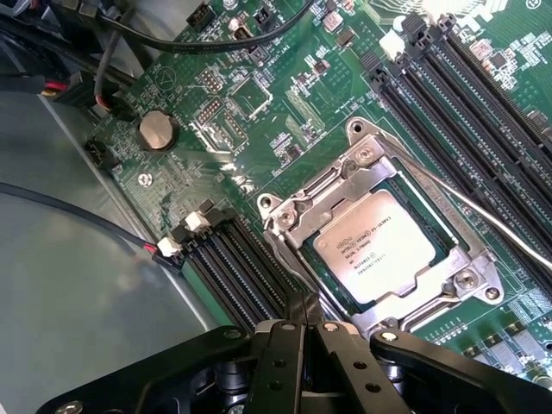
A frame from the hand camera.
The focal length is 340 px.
Could you estimate how far the spot at [525, 323] is from the camera? Answer in a sentence. -> The camera is 14.6 centimetres from the spot at [525, 323].
Is the spot at [408, 52] less than 5.7 centimetres away from where the picture was taken? -> no
Roughly how much farther back than the spot at [182, 362] is the spot at [47, 265]? Tell me briefly. -> Looks like 3.9 centimetres.
Measured from the camera, is the cpu near [379, 245] farther than the spot at [39, 42]? -> no
